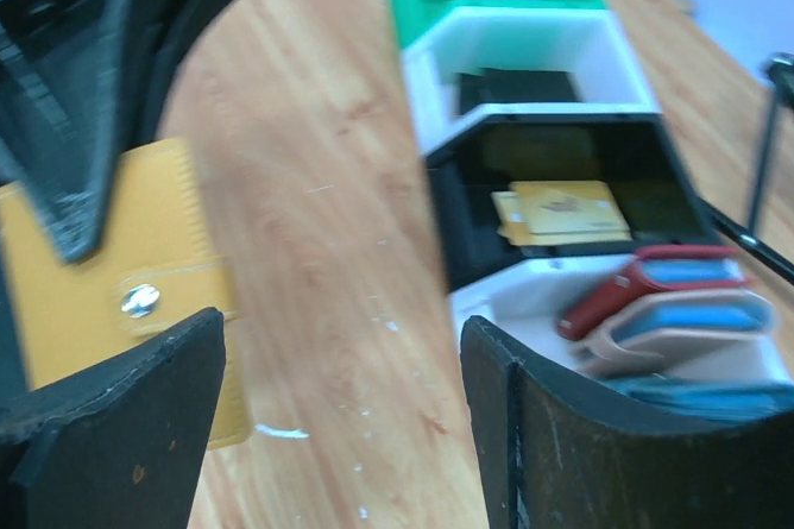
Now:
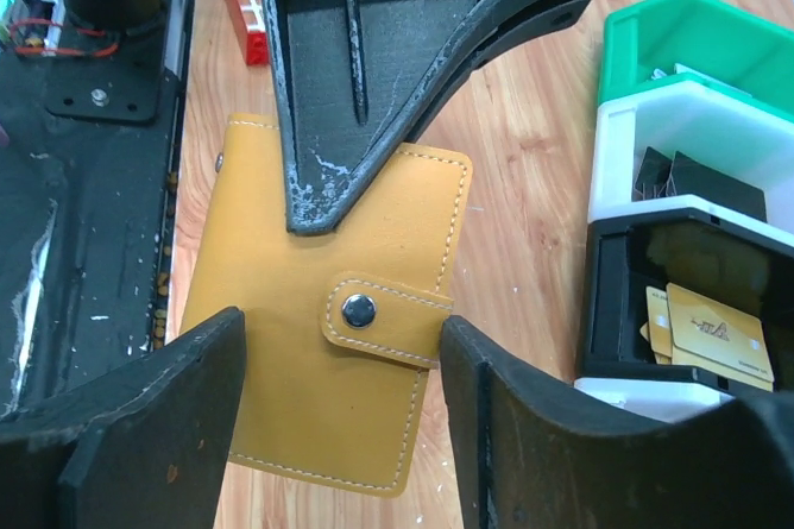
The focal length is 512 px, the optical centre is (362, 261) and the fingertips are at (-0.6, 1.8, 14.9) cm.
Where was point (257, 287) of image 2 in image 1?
[61, 319]
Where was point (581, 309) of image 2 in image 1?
[440, 235]
